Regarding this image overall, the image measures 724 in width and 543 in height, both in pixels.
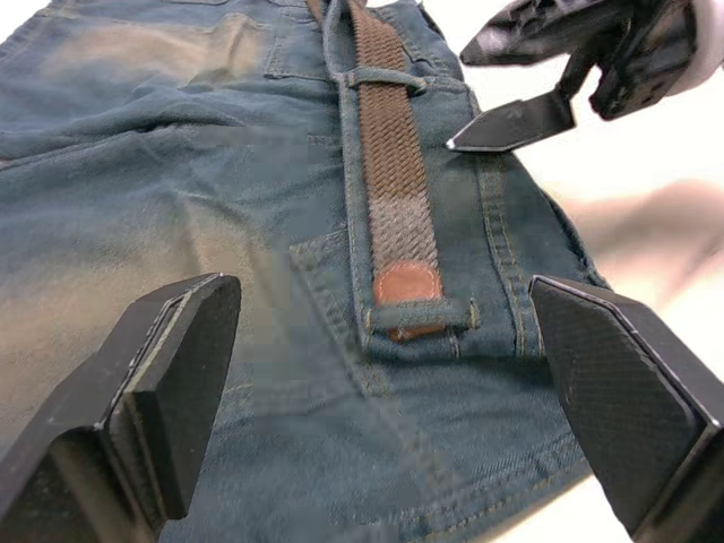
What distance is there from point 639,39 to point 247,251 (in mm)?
206

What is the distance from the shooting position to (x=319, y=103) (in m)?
0.306

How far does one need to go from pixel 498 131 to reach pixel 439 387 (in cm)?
14.1

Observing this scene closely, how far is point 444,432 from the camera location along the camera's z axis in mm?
178

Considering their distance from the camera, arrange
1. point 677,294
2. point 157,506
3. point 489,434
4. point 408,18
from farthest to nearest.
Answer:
point 408,18 > point 677,294 > point 489,434 > point 157,506

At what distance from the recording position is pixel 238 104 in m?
0.298

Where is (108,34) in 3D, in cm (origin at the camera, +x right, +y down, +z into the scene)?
(-20.0, -18.6, 34.9)

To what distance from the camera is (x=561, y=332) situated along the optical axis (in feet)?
0.294

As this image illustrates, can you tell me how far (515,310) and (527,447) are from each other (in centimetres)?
6.3

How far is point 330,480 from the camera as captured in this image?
165mm

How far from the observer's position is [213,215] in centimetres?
25.2

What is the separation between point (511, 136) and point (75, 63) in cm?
31.0

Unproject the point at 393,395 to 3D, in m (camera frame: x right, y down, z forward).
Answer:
(0.014, 0.053, 0.188)

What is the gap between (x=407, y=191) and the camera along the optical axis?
0.810 ft

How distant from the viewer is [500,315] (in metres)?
0.210

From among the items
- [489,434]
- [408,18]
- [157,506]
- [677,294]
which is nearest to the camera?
[157,506]

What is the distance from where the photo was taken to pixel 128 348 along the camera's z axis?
0.065m

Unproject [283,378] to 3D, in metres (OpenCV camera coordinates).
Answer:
(-0.033, 0.047, 0.194)

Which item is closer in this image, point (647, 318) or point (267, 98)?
point (647, 318)

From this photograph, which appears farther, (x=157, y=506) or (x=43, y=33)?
(x=43, y=33)

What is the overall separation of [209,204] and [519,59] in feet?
0.580

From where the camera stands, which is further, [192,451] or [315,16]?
[315,16]

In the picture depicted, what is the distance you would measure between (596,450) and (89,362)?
0.083m
